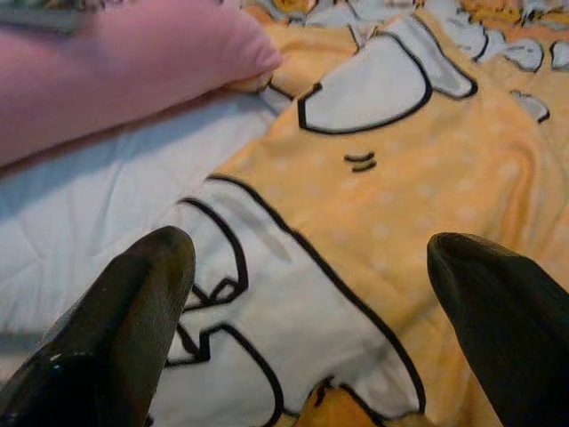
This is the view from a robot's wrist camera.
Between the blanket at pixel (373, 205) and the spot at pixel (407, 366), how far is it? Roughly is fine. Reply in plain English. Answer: The vector from the spot at pixel (407, 366) to the blanket at pixel (373, 205) has a length of 4 inches.
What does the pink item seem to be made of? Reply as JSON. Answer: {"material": "fabric"}
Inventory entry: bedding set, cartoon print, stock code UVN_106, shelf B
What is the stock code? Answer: The stock code is UVN_106.
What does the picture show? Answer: Two dark gripper fingers are held over a bed with a yellow and white cartoon-print cover, a white sheet and a pink cushion-like item.
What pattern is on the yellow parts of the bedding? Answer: Pale dots
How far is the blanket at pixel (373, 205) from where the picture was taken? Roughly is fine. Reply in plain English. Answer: The blanket at pixel (373, 205) lies at roughly 10 inches from the camera.
